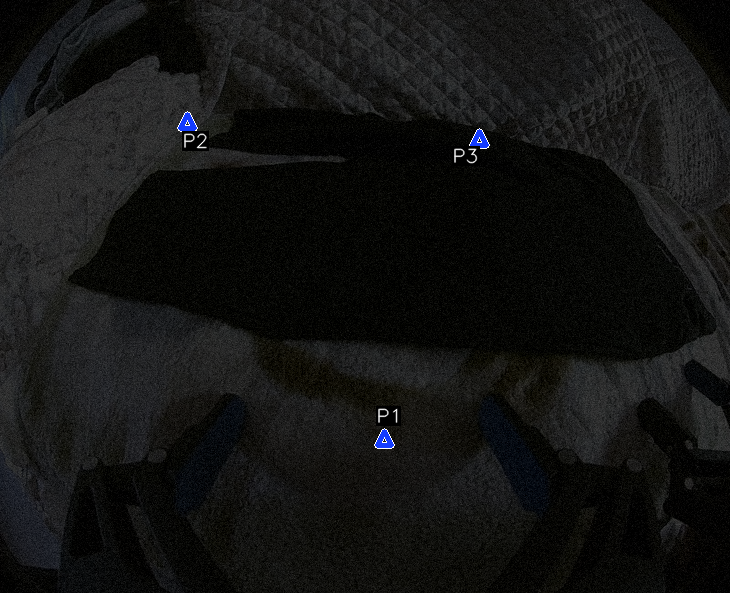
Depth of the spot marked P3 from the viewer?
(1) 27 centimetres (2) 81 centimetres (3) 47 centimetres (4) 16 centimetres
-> 1
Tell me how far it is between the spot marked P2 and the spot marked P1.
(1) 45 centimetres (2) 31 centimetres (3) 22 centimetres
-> 1
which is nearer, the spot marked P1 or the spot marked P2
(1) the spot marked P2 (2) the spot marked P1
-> 2
